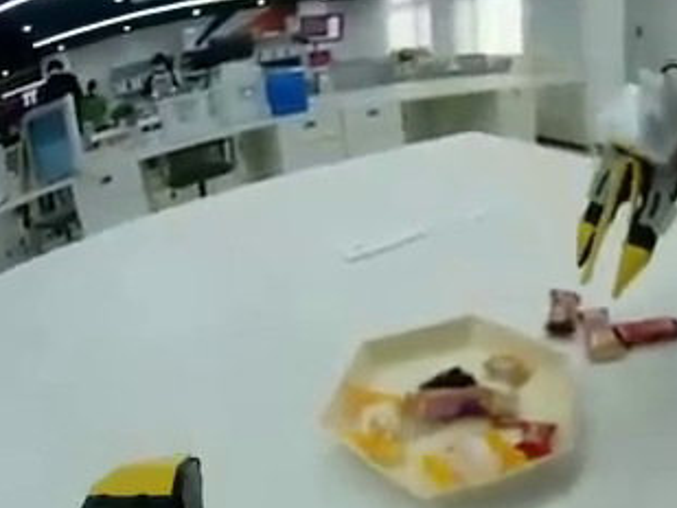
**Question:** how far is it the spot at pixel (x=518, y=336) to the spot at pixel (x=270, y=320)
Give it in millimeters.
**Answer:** 310 millimetres

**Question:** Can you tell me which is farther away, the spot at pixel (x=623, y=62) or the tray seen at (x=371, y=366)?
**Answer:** the spot at pixel (x=623, y=62)

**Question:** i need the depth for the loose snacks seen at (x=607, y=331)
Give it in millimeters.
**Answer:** 410 millimetres

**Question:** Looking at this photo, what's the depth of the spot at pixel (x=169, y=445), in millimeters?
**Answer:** 404 millimetres

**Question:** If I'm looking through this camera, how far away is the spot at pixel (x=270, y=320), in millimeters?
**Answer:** 585 millimetres

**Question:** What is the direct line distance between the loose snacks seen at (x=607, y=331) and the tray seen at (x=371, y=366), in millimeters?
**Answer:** 246 millimetres

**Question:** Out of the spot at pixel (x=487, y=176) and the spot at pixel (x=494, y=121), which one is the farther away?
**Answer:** the spot at pixel (x=494, y=121)

